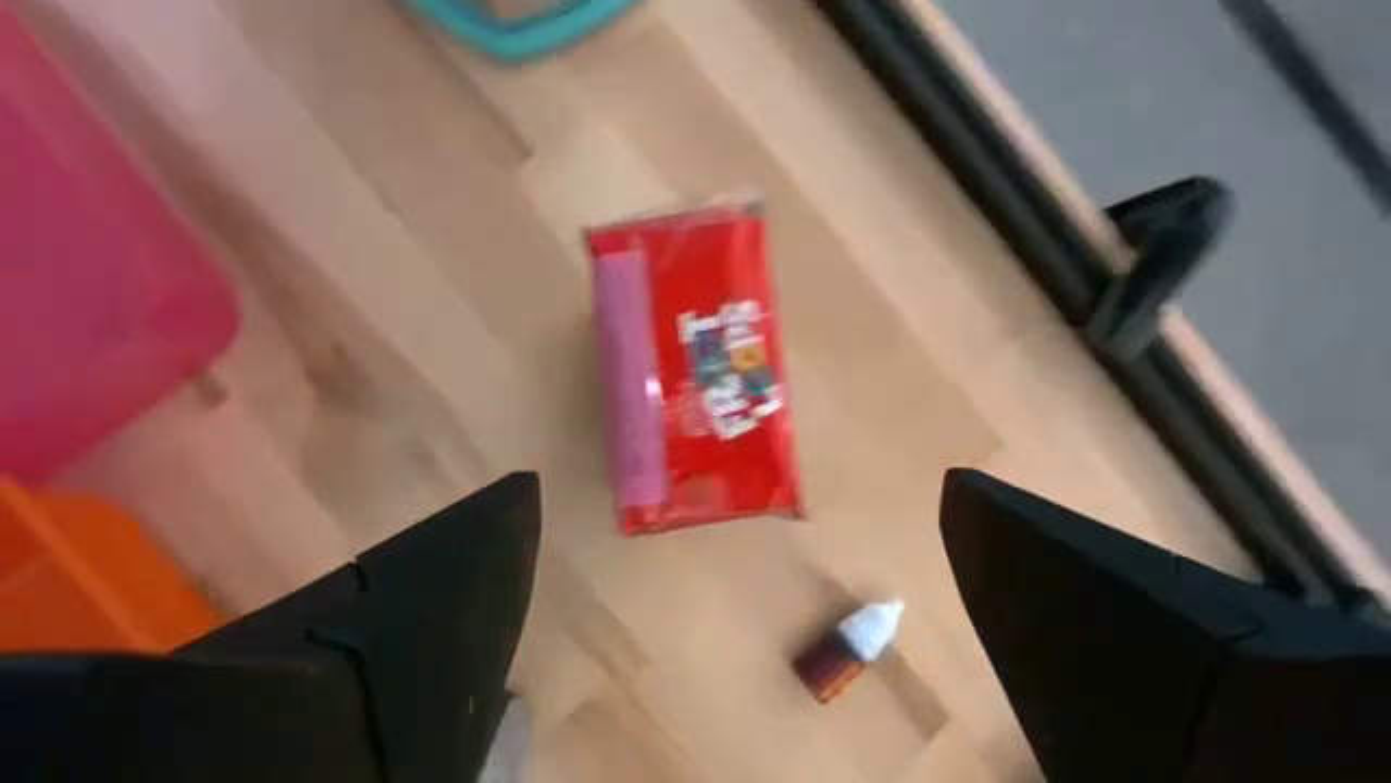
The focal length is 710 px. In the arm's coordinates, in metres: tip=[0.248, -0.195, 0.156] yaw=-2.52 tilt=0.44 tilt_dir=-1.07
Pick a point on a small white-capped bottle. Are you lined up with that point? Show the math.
Small white-capped bottle: pixel (844, 647)
Going straight down, the gripper lands at: (729, 489)
Gap right in the image ≈ 0.056 m
Gap up in the image ≈ -0.067 m
Image right, in the arm's axes = (cos(yaw), sin(yaw)) = (cos(-2.52), sin(-2.52)) = (-0.813, -0.582)
Image up, in the arm's axes = (-sin(yaw), cos(yaw)) = (0.582, -0.813)
Move = gap right · image right + gap up · image up = 0.056 · (-0.813, -0.582) + (-0.067) · (0.582, -0.813) = (-0.085, 0.022) m
Target = tip + move = (0.248, -0.195) + (-0.085, 0.022) = (0.163, -0.173) m
Distance to move = √((-0.085)² + 0.022²) = 0.088 m
Lined up (within 0.02 m)? 0.088 ≥ 0.02, so no
